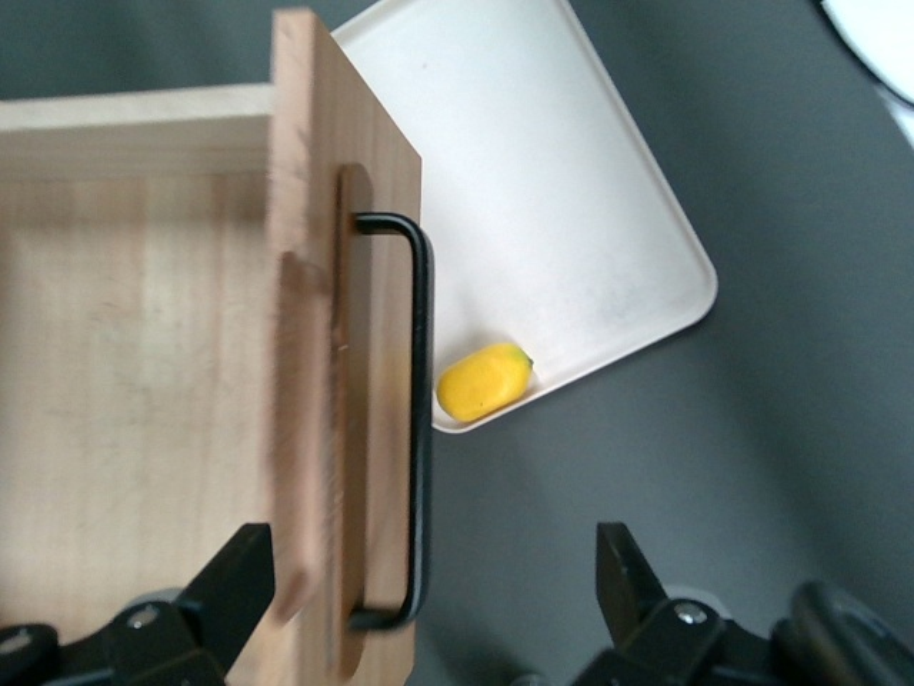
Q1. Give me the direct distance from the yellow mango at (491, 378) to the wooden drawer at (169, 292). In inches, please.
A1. 9.2

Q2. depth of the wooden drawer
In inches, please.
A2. 12.4

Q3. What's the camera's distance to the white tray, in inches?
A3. 18.4

